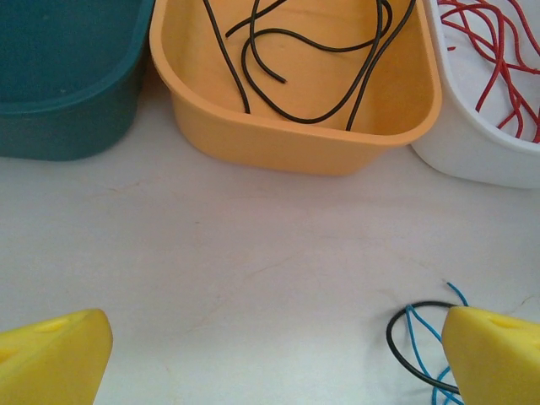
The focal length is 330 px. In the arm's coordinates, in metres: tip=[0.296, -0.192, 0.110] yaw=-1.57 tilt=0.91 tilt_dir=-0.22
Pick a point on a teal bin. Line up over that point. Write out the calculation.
Teal bin: at (73, 55)
Spot straight below the gripper: (230, 339)
Gap right in the picture: about -0.113 m
Gap up in the picture: about 0.172 m
Picture right, in the arm's axes = (cos(yaw), sin(yaw)) = (cos(-1.57), sin(-1.57)) = (0.001, -1.000)
Picture up, in the arm's axes = (-sin(yaw), cos(yaw)) = (1.000, 0.001)
Move = gap right * picture right + gap up * picture up = -0.113 * (0.001, -1.000) + 0.172 * (1.000, 0.001) = (0.172, 0.113) m
New position = tip + move = (0.296, -0.192) + (0.172, 0.113) = (0.468, -0.079) m
Distance to move = sqrt(0.172^2 + 0.113^2) = 0.206 m
Lined up already (within 0.02 m)? 0.206 >= 0.02, so no
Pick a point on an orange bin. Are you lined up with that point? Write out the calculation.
Orange bin: at (400, 105)
Spot straight below the gripper: (230, 339)
Gap right in the picture: about 0.104 m
Gap up in the picture: about 0.146 m
Picture right, in the arm's axes = (cos(yaw), sin(yaw)) = (cos(-1.57), sin(-1.57)) = (0.001, -1.000)
Picture up, in the arm's axes = (-sin(yaw), cos(yaw)) = (1.000, 0.001)
Move = gap right * picture right + gap up * picture up = 0.104 * (0.001, -1.000) + 0.146 * (1.000, 0.001) = (0.146, -0.104) m
New position = tip + move = (0.296, -0.192) + (0.146, -0.104) = (0.442, -0.296) m
Distance to move = sqrt(0.146^2 + (-0.104)^2) = 0.179 m
Lined up (within 0.02 m)? 0.179 >= 0.02, so no
